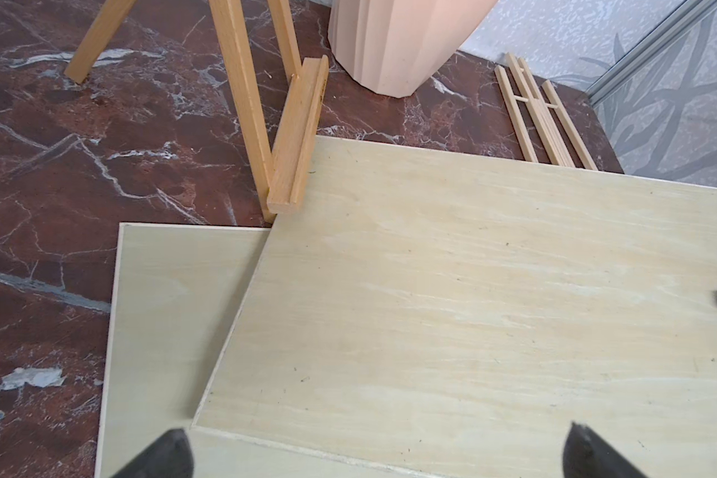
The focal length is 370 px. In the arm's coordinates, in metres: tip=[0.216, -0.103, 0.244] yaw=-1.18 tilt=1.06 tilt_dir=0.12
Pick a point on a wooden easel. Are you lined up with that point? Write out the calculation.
Wooden easel: pixel (279, 170)
Where the gripper would land, going straight down: (238, 459)
Error right in the image ≈ -0.009 m, after correcting for the viewing angle (in raw pixels, the point is right of the landing spot)
Error up in the image ≈ 0.217 m
Image right, in the arm's axes = (cos(yaw), sin(yaw)) = (cos(-1.18), sin(-1.18)) = (0.381, -0.925)
Image up, in the arm's axes = (-sin(yaw), cos(yaw)) = (0.925, 0.381)
Move = error right * image right + error up * image up = -0.009 * (0.381, -0.925) + 0.217 * (0.925, 0.381) = (0.197, 0.091) m
New position = tip + move = (0.216, -0.103) + (0.197, 0.091) = (0.413, -0.012) m
Distance to move = sqrt(0.197^2 + 0.091^2) = 0.217 m
Lined up (within 0.02 m)? 0.217 >= 0.02, so no
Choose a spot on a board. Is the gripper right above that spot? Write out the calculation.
Board: pixel (476, 300)
Where the gripper would land, going straight down: (238, 459)
Error right in the image ≈ 0.155 m
Error up in the image ≈ 0.107 m
Image right, in the arm's axes = (cos(yaw), sin(yaw)) = (cos(-1.18), sin(-1.18)) = (0.381, -0.925)
Image up, in the arm's axes = (-sin(yaw), cos(yaw)) = (0.925, 0.381)
Move = error right * image right + error up * image up = 0.155 * (0.381, -0.925) + 0.107 * (0.925, 0.381) = (0.158, -0.103) m
New position = tip + move = (0.216, -0.103) + (0.158, -0.103) = (0.374, -0.206) m
Distance to move = sqrt(0.158^2 + (-0.103)^2) = 0.189 m
Lined up (within 0.02 m)? 0.189 >= 0.02, so no
